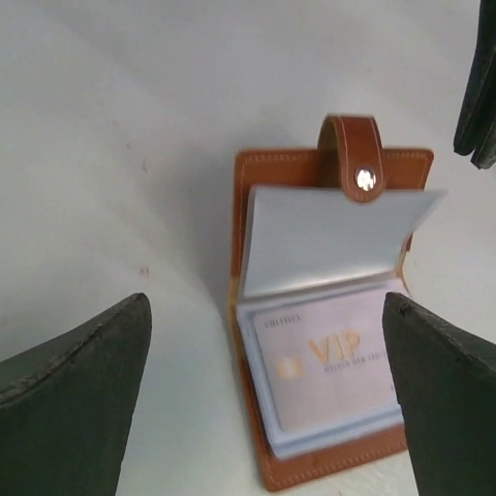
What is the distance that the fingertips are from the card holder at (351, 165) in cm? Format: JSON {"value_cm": 7.0}
